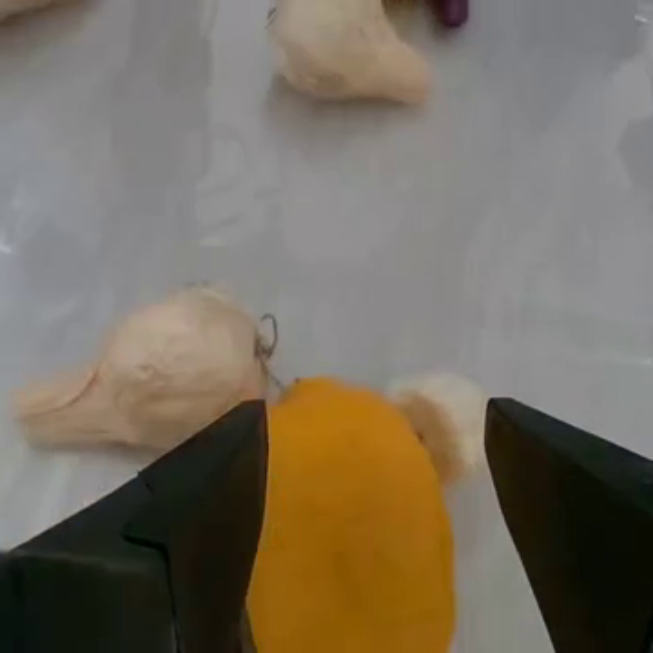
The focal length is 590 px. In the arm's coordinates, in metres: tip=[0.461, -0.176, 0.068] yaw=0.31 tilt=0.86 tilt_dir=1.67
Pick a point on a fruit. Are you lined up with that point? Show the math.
Fruit: pixel (350, 536)
Spot straight below the gripper: (327, 481)
Error right in the picture ≈ 0.006 m
Error up in the picture ≈ -0.011 m
Picture right, in the arm's axes = (cos(yaw), sin(yaw)) = (cos(0.31), sin(0.31)) = (0.952, 0.305)
Picture up, in the arm's axes = (-sin(yaw), cos(yaw)) = (-0.305, 0.952)
Move = error right × picture right + error up × picture up = 0.006 × (0.952, 0.305) + (-0.011) × (-0.305, 0.952) = (0.009, -0.009) m
Target = tip + move = (0.461, -0.176) + (0.009, -0.009) = (0.470, -0.185) m
Length of the move = √(0.009² + (-0.009)²) = 0.013 m
Lined up (within 0.02 m)? 0.013 < 0.02, so yes
